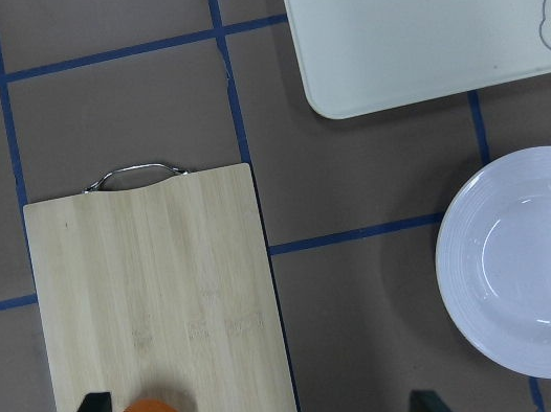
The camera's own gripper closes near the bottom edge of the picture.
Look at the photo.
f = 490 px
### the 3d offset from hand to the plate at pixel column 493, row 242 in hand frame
0.259 meters right, 0.010 meters up and 0.328 meters forward

